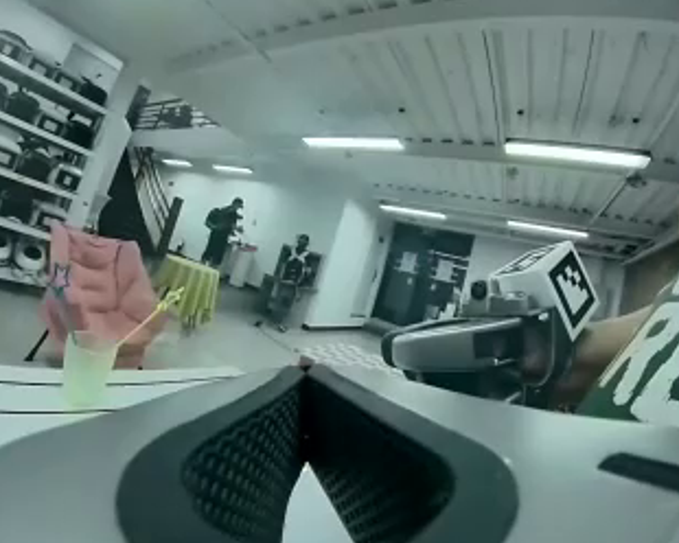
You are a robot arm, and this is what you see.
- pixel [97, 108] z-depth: 2.32 metres
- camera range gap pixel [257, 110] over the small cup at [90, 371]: 3.65 metres
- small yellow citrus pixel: not in frame
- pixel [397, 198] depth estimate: 5.42 metres
